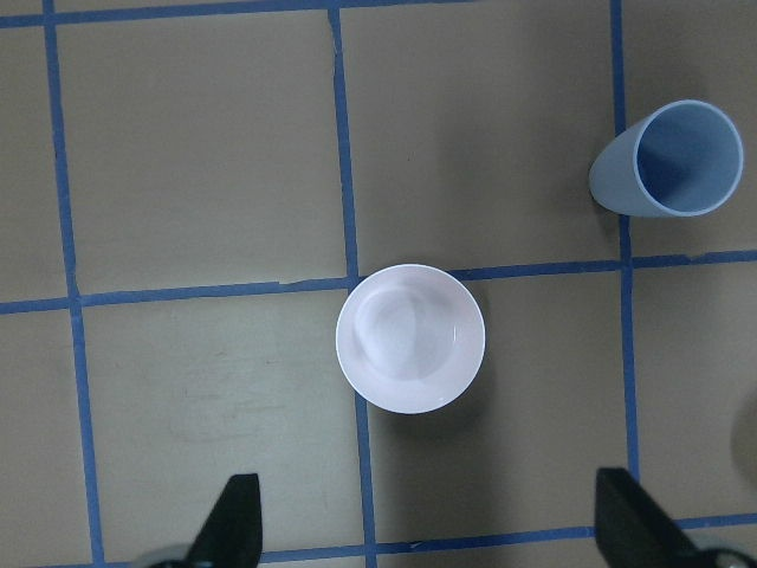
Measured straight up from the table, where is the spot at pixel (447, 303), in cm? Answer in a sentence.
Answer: Relative to the table, the height of the spot at pixel (447, 303) is 1.9 centimeters.
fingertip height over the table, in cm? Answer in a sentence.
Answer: To bring its tips level with the table, the hand must descend 32.3 centimeters.
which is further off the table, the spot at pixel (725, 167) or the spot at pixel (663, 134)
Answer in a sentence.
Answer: The one that's higher is the spot at pixel (725, 167).
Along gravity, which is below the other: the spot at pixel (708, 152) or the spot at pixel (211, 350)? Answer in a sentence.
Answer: Of the spot at pixel (708, 152) and the spot at pixel (211, 350), the spot at pixel (211, 350) is lower.
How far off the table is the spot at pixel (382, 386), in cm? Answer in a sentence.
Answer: The spot at pixel (382, 386) is 1.9 centimeters above the table.
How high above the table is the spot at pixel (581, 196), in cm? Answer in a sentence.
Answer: Relative to the table, the height of the spot at pixel (581, 196) is 0.0 centimeters.
